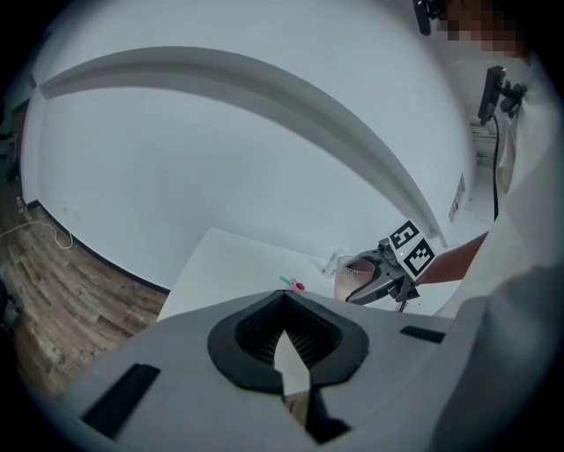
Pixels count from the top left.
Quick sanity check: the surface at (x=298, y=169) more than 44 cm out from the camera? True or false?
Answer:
true
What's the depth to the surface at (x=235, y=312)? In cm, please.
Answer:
7.1 cm
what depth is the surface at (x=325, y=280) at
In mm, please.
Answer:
606 mm
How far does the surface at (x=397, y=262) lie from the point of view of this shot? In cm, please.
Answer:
19.0 cm
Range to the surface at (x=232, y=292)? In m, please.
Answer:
0.345 m
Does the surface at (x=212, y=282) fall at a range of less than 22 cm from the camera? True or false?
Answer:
false
